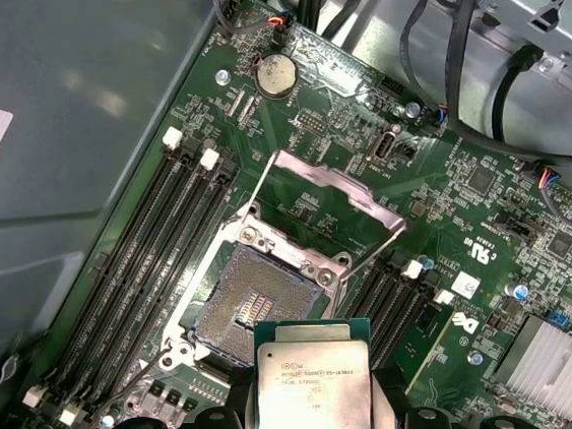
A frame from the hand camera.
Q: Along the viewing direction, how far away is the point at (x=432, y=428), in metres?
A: Approximately 0.096 metres.
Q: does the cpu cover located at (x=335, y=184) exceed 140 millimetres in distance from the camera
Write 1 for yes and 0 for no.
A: 1
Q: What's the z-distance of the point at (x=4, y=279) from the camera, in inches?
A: Approximately 5.9 inches.
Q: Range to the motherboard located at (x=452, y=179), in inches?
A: Approximately 8.5 inches.
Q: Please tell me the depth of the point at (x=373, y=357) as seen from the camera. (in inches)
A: Approximately 8.5 inches.
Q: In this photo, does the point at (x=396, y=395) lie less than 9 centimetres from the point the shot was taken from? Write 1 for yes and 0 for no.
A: 0
